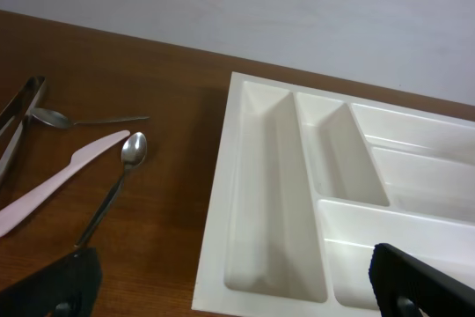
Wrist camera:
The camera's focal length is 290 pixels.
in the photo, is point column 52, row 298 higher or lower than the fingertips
Point column 52, row 298 is lower in the photo.
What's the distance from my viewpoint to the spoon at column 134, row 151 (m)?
I'd say 0.307 meters.
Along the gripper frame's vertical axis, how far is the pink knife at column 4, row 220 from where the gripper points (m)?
The gripper should go 0.075 meters down.
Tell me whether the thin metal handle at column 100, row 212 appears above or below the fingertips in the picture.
The thin metal handle at column 100, row 212 appears above the fingertips in the picture.
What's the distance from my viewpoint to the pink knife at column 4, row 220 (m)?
I'd say 0.232 meters.
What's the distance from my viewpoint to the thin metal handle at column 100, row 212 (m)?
I'd say 0.261 meters.
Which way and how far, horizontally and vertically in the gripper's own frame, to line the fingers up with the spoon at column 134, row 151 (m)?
The gripper should go 0.111 meters left and 0.055 meters down.
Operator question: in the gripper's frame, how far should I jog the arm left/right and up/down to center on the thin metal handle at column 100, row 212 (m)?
You'd move 0.125 meters left and 0.087 meters down.
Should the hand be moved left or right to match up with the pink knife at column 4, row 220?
I'm going with left.
